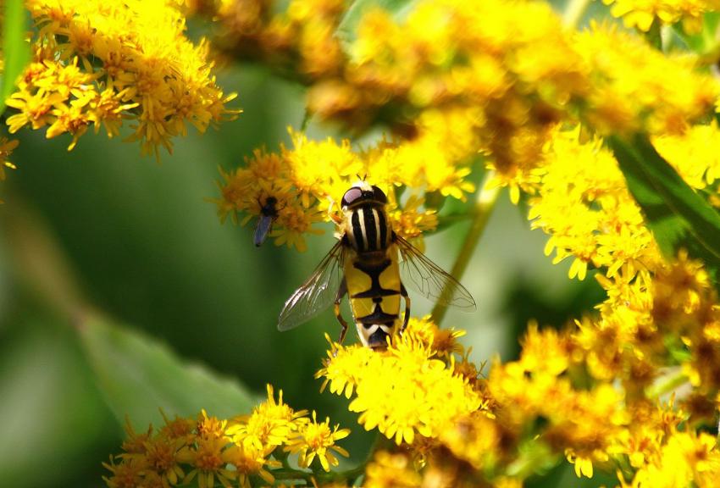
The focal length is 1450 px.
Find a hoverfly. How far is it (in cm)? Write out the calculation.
Location: (371, 274)
Edges: (288, 298), (434, 263)
Span in the image = √((434 − 288)² + (298 − 263)²) = 150 px
Actual span ≈ 1.4 cm
Depth = focal length × actual span ÷ span in the image = 1450 × 1.4 ÷ 150 = 13.5 cm
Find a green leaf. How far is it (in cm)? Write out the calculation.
Location: (154, 378)
Edges: (83, 346), (249, 412)
Span in the image = √((249 − 83)² + (412 − 346)²) = 179 px
Actual span ≈ 1.7 cm
Depth = focal length × actual span ÷ span in the image = 1450 × 1.7 ÷ 179 = 13.8 cm
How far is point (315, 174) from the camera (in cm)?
13.2
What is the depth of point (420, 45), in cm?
9.5
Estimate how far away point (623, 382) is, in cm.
11.5
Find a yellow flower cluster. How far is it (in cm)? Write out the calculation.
Location: (325, 185)
Edges: (221, 188), (470, 183)
Span in the image = √((470 − 221)² + (188 − 183)²) = 249 px
Actual span ≈ 2.3 cm
Depth = focal length × actual span ÷ span in the image = 1450 × 2.3 ÷ 249 = 13.4 cm
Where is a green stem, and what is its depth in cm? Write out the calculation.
Location: (471, 238)
Edges: (435, 323), (493, 172)
Span in the image = √((493 − 435)² + (323 − 172)²) = 162 px
Actual span ≈ 1.5 cm
Depth = focal length × actual span ÷ span in the image = 1450 × 1.5 ÷ 162 = 13.4 cm
